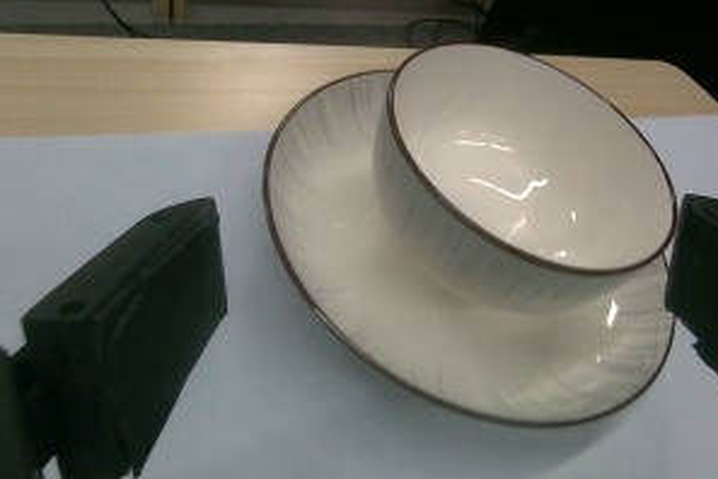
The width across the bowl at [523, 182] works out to 101 mm.
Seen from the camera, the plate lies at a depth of 207 mm.
